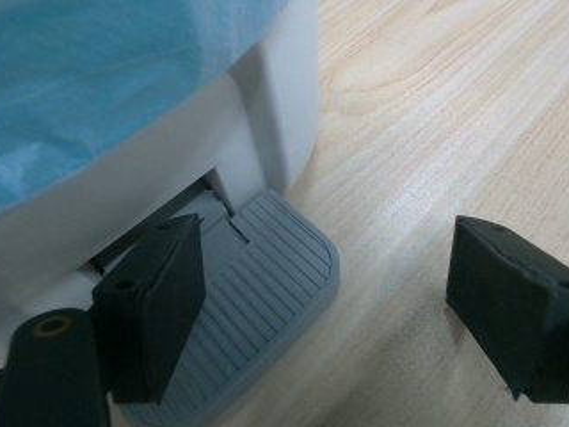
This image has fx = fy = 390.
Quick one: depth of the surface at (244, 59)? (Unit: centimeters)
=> 8.2 cm
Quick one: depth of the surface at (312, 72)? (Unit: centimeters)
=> 10.4 cm
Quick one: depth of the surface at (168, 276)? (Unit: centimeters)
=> 7.3 cm
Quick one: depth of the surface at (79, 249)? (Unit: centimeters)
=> 9.0 cm
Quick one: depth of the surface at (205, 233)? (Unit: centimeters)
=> 12.0 cm
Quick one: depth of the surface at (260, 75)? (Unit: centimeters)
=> 8.8 cm
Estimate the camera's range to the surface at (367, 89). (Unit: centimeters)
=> 15.8 cm
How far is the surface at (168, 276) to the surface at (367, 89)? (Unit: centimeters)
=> 12.0 cm
